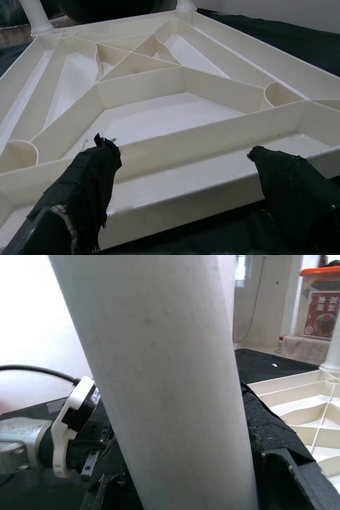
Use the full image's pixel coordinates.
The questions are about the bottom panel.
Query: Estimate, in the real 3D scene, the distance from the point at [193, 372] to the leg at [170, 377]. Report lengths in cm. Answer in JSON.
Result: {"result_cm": 0.6}
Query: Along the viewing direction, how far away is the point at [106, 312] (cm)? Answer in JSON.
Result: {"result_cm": 5.0}
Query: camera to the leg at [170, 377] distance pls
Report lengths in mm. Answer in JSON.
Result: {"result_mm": 53}
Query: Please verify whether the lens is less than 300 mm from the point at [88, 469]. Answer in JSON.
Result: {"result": true}
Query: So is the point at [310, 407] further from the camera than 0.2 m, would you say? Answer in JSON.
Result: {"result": true}
